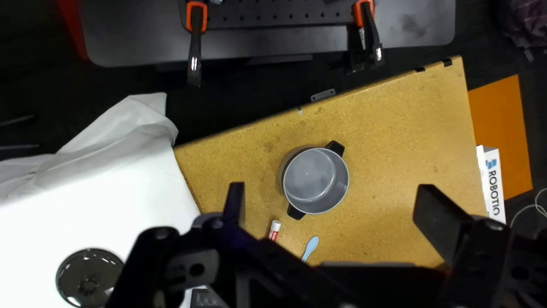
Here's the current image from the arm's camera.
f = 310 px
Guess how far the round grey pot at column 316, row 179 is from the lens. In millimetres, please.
Approx. 621 millimetres.
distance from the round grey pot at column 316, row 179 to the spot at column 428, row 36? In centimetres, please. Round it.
Approx. 32 centimetres.
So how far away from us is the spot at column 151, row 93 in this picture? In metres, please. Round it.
Approx. 1.25 metres.
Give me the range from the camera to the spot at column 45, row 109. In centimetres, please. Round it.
Approx. 119 centimetres.
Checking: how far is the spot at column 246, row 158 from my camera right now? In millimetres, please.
Approx. 598 millimetres.
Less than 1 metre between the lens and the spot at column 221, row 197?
Yes.
